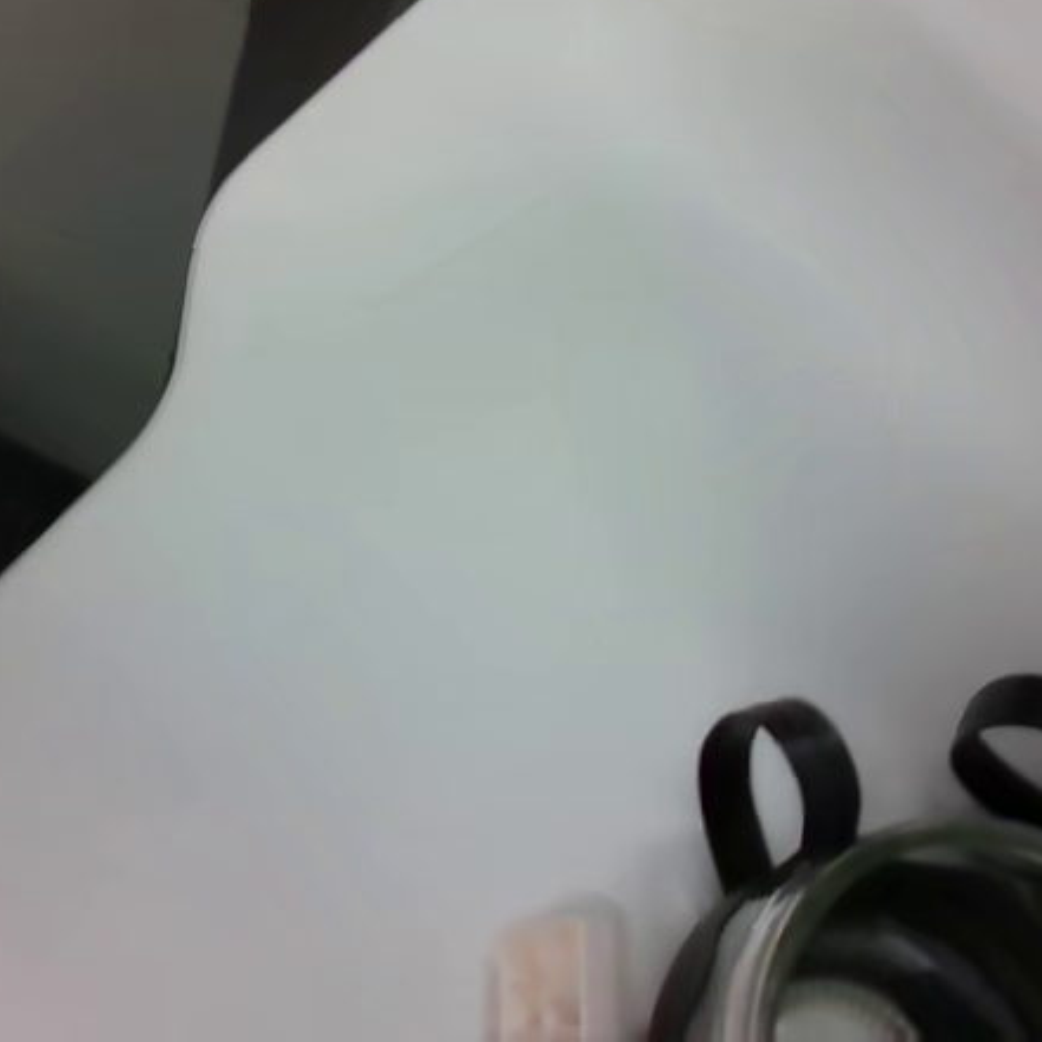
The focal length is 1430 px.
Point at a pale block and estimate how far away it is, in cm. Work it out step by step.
Location: (554, 984)
Edge pixels: (495, 979), (615, 979)
Apparent span = 615 - 495 = 120 px
Physical span ≈ 1.8 cm
Depth = focal length * physical span / apparent span = 1430 * 1.8 / 120 = 21.4 cm
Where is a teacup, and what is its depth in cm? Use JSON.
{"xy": [932, 936], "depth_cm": 21.8}
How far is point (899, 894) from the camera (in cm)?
21.2
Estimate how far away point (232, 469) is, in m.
0.244
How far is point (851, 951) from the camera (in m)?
0.220
